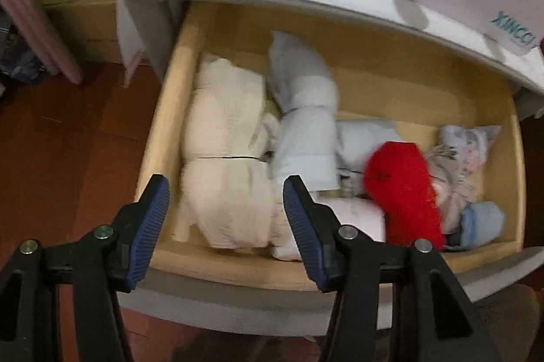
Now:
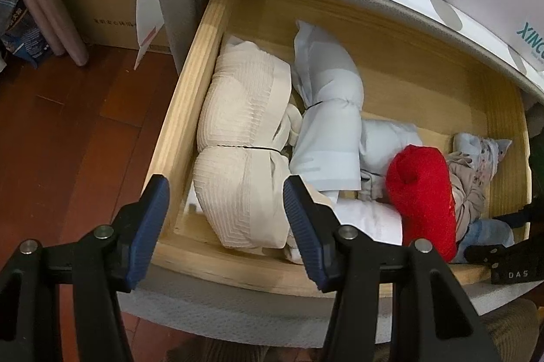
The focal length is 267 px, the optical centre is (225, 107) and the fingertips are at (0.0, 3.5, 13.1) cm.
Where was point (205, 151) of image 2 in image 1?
[189, 164]
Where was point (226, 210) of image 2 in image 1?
[212, 215]
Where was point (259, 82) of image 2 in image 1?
[233, 97]
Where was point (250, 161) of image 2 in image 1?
[231, 170]
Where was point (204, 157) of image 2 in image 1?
[189, 169]
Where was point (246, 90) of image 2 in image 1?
[222, 105]
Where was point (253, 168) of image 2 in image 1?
[233, 176]
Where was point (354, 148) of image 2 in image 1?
[328, 150]
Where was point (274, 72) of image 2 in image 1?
[246, 87]
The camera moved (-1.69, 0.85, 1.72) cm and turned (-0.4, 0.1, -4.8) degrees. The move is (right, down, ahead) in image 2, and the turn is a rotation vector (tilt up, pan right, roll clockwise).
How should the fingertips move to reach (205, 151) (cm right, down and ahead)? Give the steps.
Match in image 1: (189, 164)
Lens distortion: small
Corrected for the turn = (189, 164) rotated by (0.4, -0.1, 4.8) degrees = (184, 159)
Disparity in x = 184 − 205 = -21 px
Pixels from centre = 184 − 225 = -41 px
Depth = (focal length × move right − pixels from centre × move ahead) ÷ disparity = (267 × (-1.69) − (-41) × 1.72) ÷ (-21) = (-451.23 − (-70.52)) ÷ (-21) = -380.71 ÷ (-21) = 18.1 cm
Right of the camera = (x − centre x) × depth ÷ focal length = (205 − 225) × 18.1 ÷ 267 = -1.4 cm
Down from the camera = (y − centre y) × depth ÷ focal length = (151 − 107) × 18.1 ÷ 267 = 3.0 cm
Offset = (right, down, depth) − fingertips = (-1.4, 3.0, 18.1) − (0.0, 3.5, 13.1) = (-1.4, -0.5, 5.0) cm
Is that point where the fingertips would close? no
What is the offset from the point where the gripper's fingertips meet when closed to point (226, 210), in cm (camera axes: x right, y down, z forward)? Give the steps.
Match in image 1: (212, 215)
Lens distortion: too large to triangulate
Depth ≈ 15.6 cm
Right of the camera ≈ 0.1 cm
Down from the camera ≈ 6.4 cm
Offset = (right, down, depth) − fingertips = (0.1, 6.4, 15.6) − (0.0, 3.5, 13.1) = (0.1, 2.9, 2.5) cm
Is that point where the fingertips would close? no
